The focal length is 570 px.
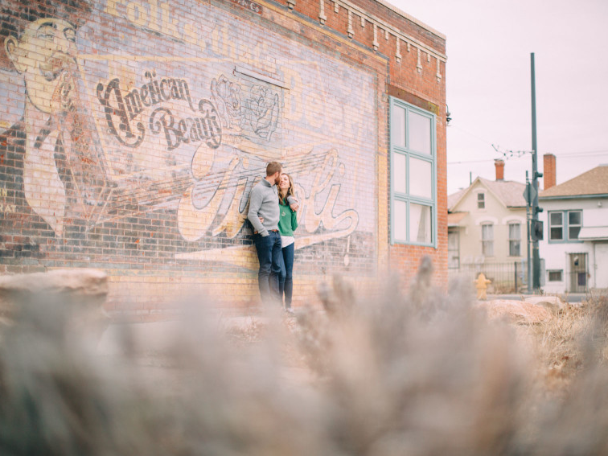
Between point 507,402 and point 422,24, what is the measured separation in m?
11.6

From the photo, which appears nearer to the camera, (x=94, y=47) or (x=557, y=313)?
(x=94, y=47)

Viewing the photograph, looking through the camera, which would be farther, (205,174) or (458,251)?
(458,251)

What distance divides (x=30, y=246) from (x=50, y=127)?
124cm

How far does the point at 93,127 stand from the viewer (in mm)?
6286

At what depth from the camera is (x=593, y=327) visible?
1.53 m

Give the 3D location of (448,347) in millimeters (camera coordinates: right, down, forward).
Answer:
(297, 245, 1168)

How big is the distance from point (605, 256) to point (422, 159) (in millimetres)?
25963

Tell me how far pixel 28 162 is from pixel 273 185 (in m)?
3.08

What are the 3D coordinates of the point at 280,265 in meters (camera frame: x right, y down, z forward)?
(-0.31, 0.50, 7.59)

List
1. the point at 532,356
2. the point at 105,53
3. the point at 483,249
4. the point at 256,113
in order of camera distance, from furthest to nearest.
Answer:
the point at 483,249 → the point at 256,113 → the point at 105,53 → the point at 532,356

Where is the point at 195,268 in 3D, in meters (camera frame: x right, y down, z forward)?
(-1.38, 0.51, 7.23)

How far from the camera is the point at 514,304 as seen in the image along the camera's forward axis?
7217 mm

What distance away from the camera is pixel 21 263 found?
18.5 ft

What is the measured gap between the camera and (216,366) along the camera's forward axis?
1.04m

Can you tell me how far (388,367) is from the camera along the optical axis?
1.12 m

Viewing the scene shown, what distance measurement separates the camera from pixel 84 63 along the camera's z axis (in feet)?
20.5

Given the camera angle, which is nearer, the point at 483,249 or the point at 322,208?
the point at 322,208

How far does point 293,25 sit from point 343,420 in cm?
862

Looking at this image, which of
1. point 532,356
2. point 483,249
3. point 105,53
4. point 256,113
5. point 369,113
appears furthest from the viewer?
point 483,249

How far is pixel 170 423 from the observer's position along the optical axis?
104 centimetres

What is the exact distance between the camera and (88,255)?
6.18 meters

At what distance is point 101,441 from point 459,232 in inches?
1683
